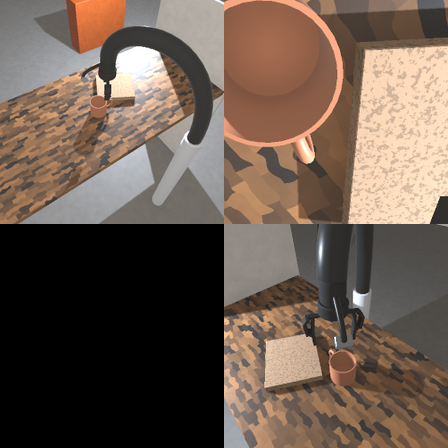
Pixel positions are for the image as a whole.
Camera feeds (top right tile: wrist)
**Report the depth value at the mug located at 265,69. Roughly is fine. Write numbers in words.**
eight inches

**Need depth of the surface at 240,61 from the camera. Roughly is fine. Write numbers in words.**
eight inches

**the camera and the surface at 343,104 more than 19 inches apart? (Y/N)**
N

